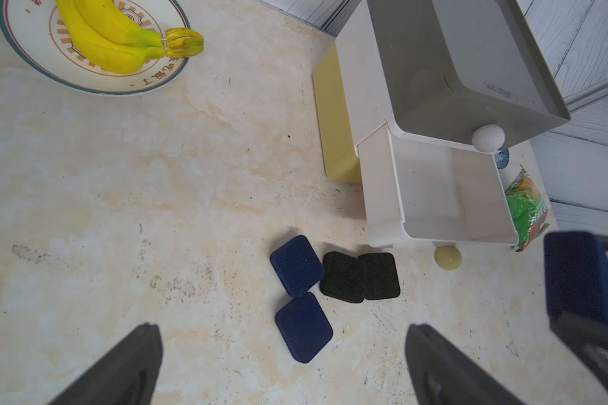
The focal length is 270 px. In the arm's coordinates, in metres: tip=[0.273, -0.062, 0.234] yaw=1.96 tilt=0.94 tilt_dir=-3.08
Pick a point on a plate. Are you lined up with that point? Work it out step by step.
Plate: pixel (31, 23)
Going straight down, the gripper lands at: (190, 311)
Offset right in the image ~ -0.210 m
Offset up in the image ~ 0.279 m
Image right, in the arm's axes = (cos(yaw), sin(yaw)) = (cos(1.96), sin(1.96)) = (-0.379, 0.925)
Image up, in the arm's axes = (-sin(yaw), cos(yaw)) = (-0.925, -0.379)
Move = offset right * image right + offset up * image up = -0.210 * (-0.379, 0.925) + 0.279 * (-0.925, -0.379) = (-0.178, -0.300) m
Goal = tip + move = (0.273, -0.062) + (-0.178, -0.300) = (0.095, -0.362) m
Length of the move = sqrt((-0.178)**2 + (-0.300)**2) = 0.349 m
Lined up (within 0.02 m)? 0.349 >= 0.02, so no
